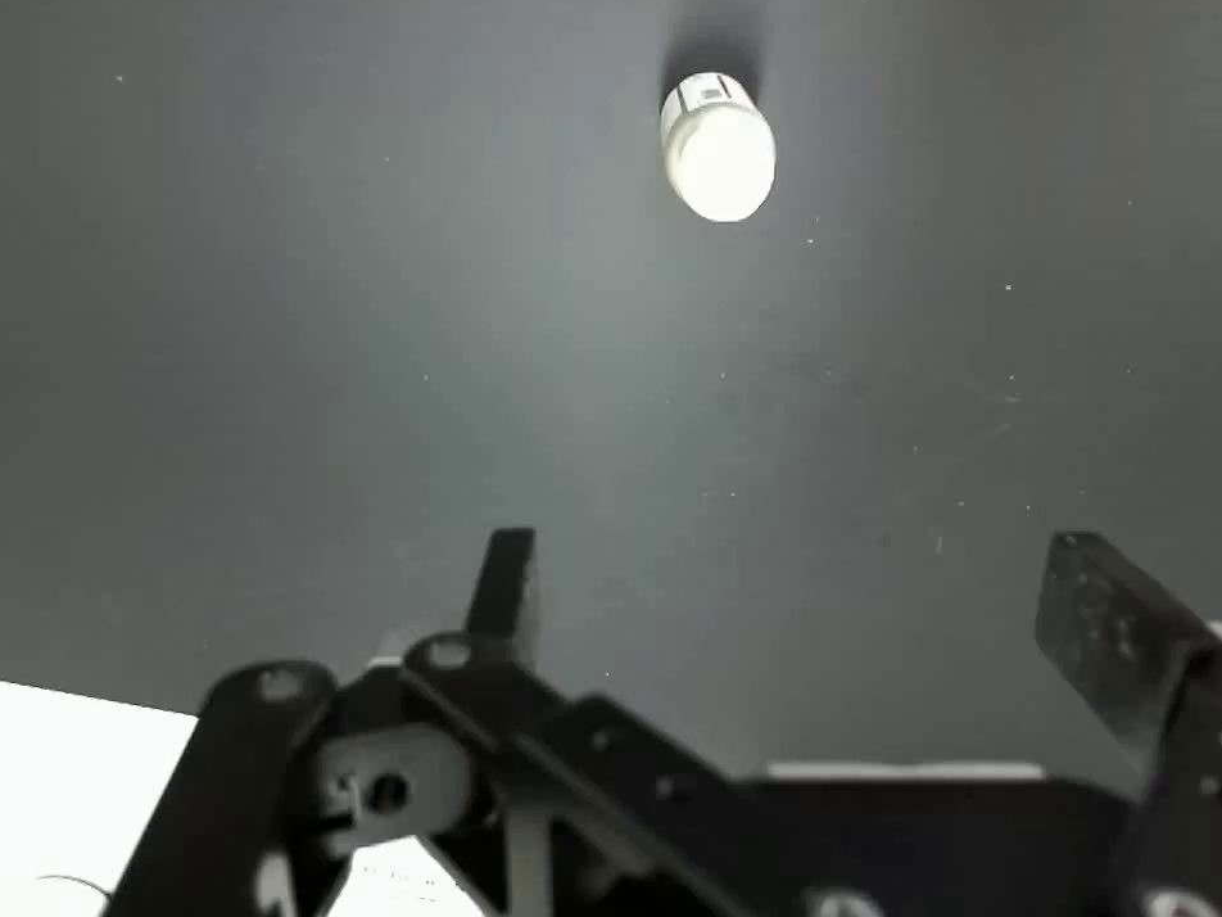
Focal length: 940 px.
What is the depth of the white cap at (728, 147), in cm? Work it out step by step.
Actual span ~ 5.0 cm
Endpoints: (662, 147), (774, 147)
Span in the image = 774 - 662 = 112 px
Distance from the camera = focal length * actual span / span in the image = 940 * 5.0 / 112 = 42.0 cm
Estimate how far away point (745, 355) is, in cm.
57.1
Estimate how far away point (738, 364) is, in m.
0.574
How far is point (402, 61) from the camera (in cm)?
48.2
